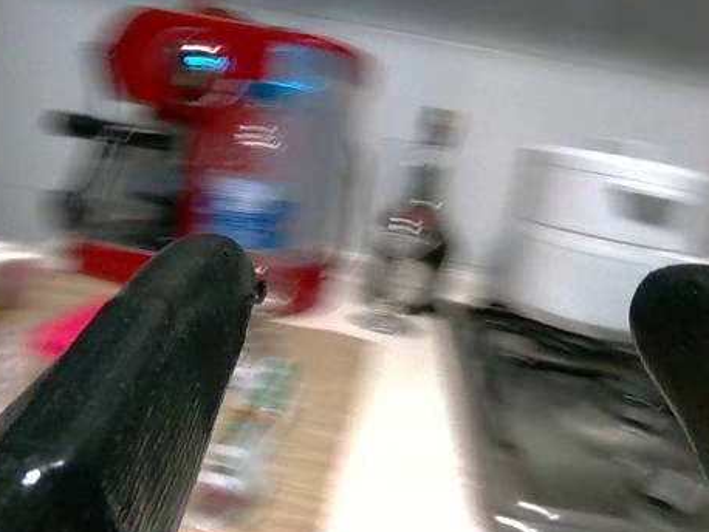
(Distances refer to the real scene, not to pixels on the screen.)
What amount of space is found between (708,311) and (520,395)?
0.428 meters

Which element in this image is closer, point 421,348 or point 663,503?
point 663,503

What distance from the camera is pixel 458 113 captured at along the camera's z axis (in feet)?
2.580

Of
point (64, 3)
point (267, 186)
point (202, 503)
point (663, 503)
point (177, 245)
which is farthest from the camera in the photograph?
point (64, 3)

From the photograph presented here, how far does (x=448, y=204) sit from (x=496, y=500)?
0.495 m

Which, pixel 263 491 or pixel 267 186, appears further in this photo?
pixel 267 186

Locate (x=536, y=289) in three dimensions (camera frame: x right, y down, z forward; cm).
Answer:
(17.1, 2.2, 58.6)

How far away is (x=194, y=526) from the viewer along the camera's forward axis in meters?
0.288

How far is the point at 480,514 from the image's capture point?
342 millimetres

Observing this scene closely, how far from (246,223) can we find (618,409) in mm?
314

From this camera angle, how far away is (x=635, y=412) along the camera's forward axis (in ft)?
1.553

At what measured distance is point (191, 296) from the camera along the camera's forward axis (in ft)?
0.259

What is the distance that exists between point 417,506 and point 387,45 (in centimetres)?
60.9

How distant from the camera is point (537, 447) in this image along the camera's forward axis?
0.412 m

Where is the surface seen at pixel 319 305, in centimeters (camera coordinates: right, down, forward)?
(-3.7, 4.1, 67.5)

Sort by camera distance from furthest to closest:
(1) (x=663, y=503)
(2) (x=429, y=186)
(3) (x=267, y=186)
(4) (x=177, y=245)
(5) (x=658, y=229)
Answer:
(2) (x=429, y=186) > (5) (x=658, y=229) > (3) (x=267, y=186) > (1) (x=663, y=503) > (4) (x=177, y=245)

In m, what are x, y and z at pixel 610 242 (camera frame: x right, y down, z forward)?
(0.227, -0.021, 0.545)

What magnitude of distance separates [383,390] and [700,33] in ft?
2.083

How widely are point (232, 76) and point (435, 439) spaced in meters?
0.370

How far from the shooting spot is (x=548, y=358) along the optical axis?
584 millimetres

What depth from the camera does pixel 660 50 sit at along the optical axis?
30.01 inches

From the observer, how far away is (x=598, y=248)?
0.549 meters

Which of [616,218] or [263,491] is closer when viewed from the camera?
[263,491]
